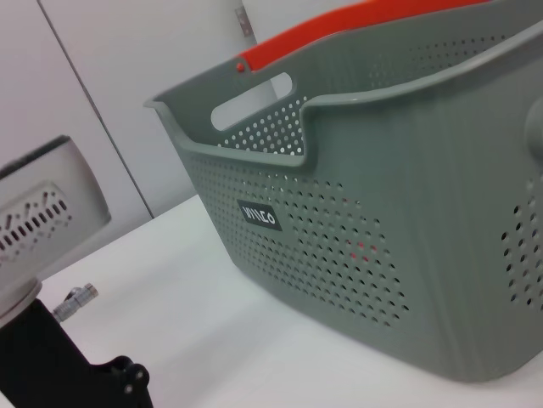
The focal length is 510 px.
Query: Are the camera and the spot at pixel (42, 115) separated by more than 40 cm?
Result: Yes.
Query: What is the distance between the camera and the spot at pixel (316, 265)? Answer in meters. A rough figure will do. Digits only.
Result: 0.36
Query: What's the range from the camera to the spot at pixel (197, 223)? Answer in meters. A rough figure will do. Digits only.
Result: 0.70
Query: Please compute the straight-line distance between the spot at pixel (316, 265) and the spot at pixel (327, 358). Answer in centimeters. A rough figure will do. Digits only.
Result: 8
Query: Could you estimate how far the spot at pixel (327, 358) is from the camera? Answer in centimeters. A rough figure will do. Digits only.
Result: 38
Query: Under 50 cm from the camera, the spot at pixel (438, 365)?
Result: Yes.
